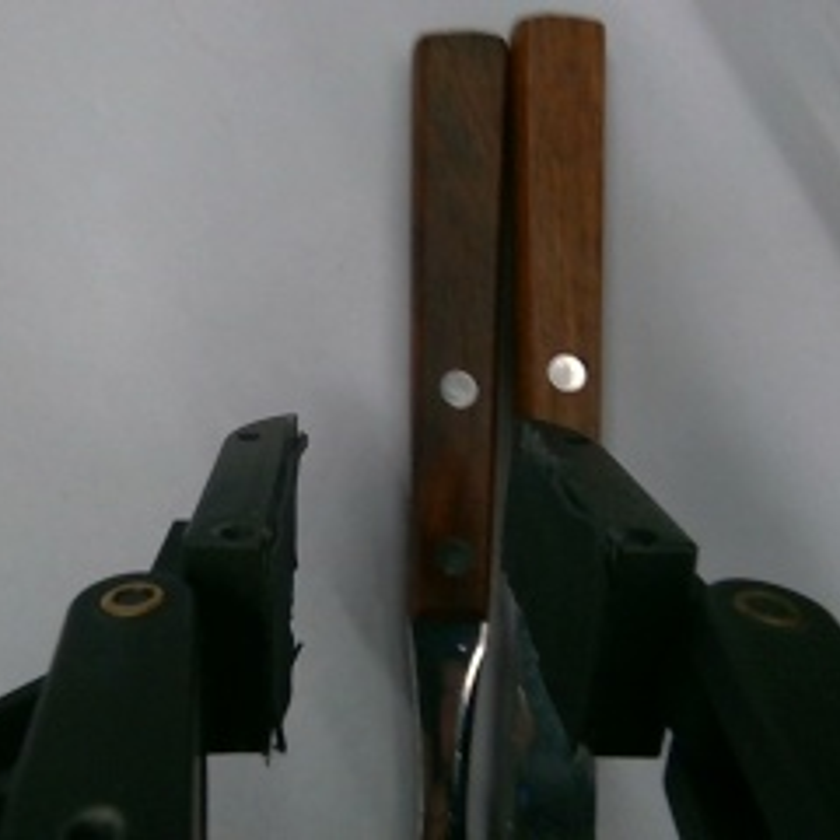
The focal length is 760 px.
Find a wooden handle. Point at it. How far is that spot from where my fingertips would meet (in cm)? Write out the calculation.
Where the fingertips would meet: at (388, 464), depth ~ 11.2 cm
Wooden handle: at (558, 54), depth ~ 12.6 cm
Forward = object depth - fingertip depth = 12.6 - 11.2 = 1.4 cm
Right of the fingertips ~ 3.0 cm
Down from the fingertips ~ -6.8 cm
Straight-line distance = sqrt(forward**2 + right**2 + down**2) = sqrt(1.4**2 + 3.0**2 + (-6.8)**2) = 7.6 cm
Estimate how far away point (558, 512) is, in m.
0.08
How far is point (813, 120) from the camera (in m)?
0.14
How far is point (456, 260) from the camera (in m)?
0.13
